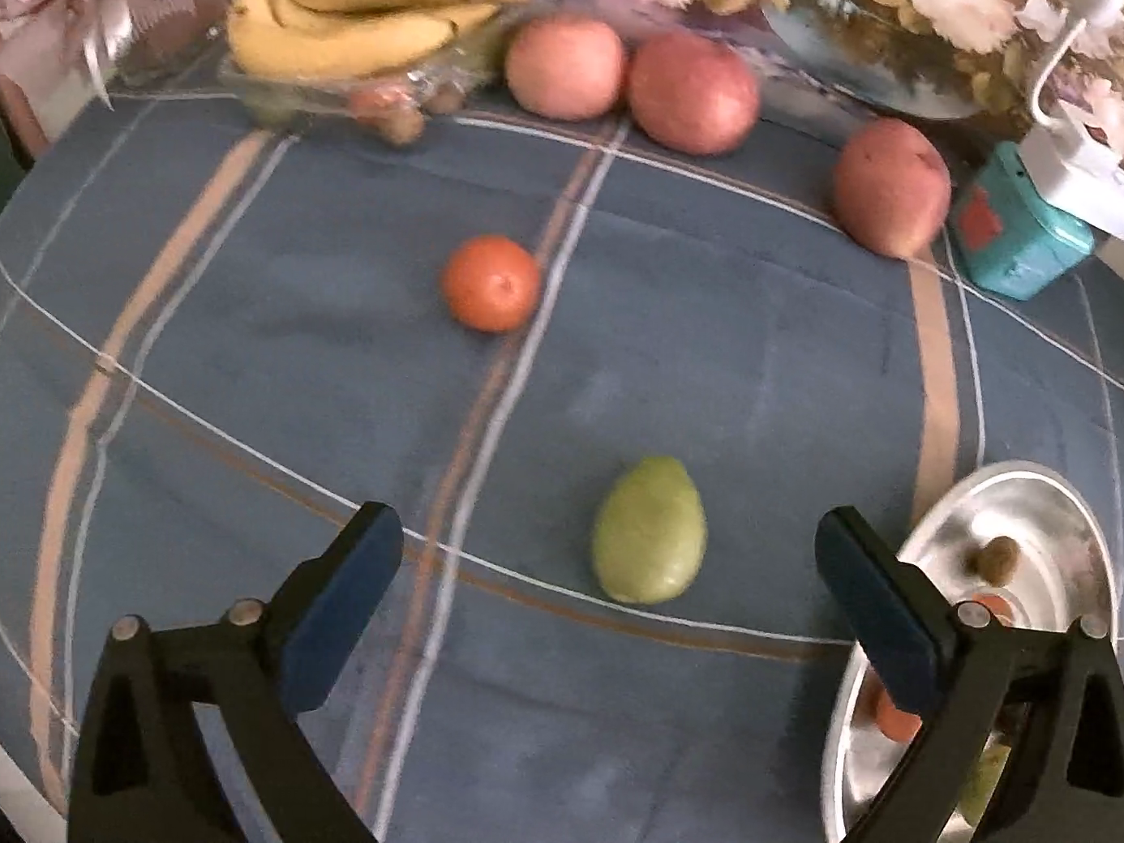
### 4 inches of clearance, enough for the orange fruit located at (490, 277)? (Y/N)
Y

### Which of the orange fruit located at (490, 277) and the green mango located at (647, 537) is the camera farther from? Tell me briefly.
Probably the orange fruit.

